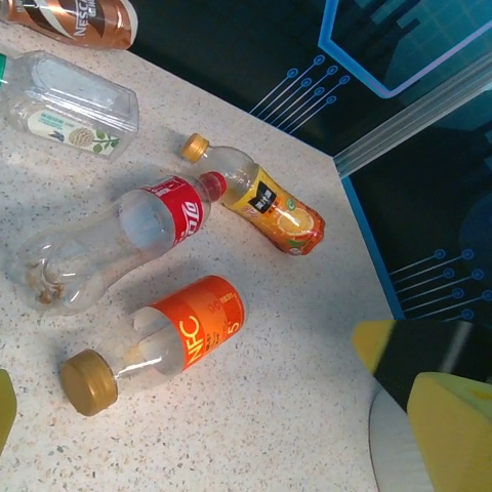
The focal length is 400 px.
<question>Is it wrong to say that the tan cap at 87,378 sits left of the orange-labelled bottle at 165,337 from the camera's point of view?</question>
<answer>no</answer>
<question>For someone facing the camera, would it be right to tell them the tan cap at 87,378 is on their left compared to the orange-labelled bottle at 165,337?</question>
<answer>no</answer>
